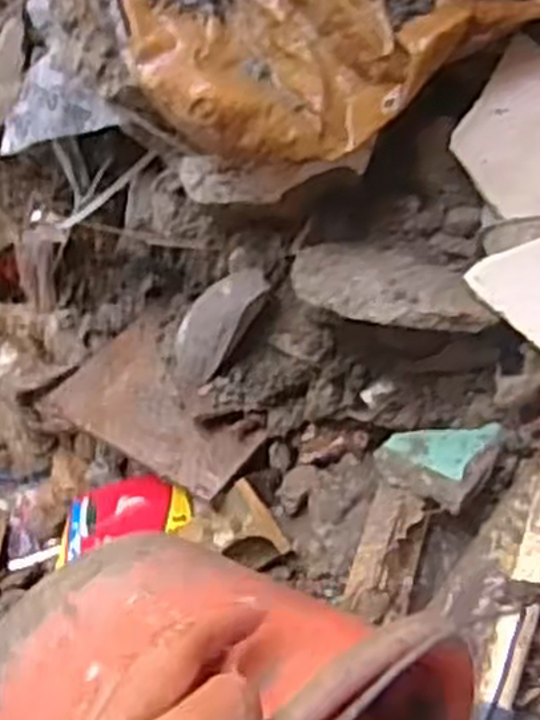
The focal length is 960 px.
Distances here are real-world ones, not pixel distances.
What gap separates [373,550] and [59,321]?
38.3 centimetres

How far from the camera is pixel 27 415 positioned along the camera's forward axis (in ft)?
2.971

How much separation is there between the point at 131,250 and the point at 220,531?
23.9cm

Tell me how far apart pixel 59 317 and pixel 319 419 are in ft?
0.903

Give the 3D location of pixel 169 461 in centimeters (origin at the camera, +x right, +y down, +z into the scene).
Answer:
(-7.6, 7.7, 74.1)

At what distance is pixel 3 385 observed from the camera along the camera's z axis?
896 millimetres

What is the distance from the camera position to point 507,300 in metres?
0.589

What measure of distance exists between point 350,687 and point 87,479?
1.832ft

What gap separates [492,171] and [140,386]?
333 millimetres

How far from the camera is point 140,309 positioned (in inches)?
34.20

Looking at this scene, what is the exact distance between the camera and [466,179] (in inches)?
25.68

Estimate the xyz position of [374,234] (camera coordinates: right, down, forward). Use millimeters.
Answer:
(73, -87, 669)

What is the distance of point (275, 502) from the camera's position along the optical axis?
2.426 feet

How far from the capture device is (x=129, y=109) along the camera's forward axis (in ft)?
2.474

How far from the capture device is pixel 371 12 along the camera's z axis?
1.895 feet

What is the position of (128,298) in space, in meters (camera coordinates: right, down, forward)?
(-0.129, -0.056, 0.897)

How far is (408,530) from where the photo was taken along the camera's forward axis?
64.2 cm
